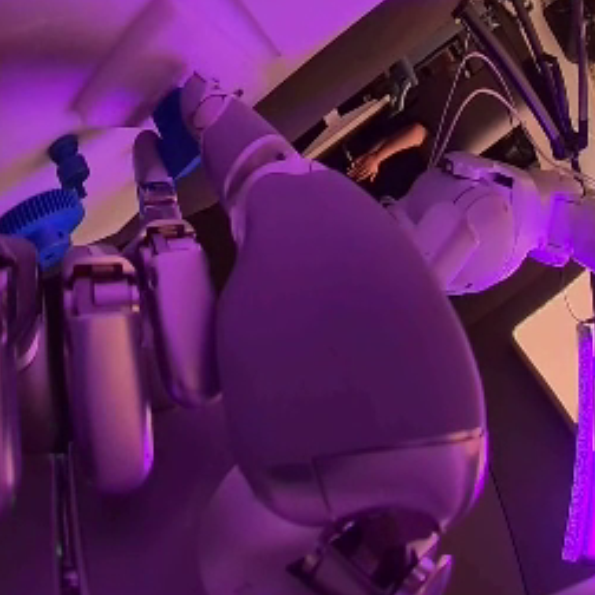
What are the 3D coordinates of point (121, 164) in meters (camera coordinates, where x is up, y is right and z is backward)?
(0.061, -0.103, -0.160)

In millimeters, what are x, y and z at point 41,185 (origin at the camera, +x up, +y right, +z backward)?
(38, -119, -112)

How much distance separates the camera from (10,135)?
0.070 m

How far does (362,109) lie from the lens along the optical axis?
139.9 centimetres

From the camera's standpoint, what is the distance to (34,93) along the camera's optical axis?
0.213ft

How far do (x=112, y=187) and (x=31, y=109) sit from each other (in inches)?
4.74

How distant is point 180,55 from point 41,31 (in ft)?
0.177

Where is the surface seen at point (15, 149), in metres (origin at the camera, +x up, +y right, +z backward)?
(0.039, -0.101, -0.079)

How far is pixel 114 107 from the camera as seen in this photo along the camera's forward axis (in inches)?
3.67

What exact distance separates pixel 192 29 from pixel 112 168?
102mm

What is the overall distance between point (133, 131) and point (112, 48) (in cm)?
6.6

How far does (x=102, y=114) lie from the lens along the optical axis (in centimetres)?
9.1

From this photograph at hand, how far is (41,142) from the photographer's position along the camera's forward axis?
0.288ft

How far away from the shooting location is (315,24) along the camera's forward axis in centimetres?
14.7

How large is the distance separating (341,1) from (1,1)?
15.8 centimetres

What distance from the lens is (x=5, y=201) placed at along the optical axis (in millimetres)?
99

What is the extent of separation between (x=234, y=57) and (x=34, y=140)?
0.315 ft

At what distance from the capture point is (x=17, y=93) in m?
0.059
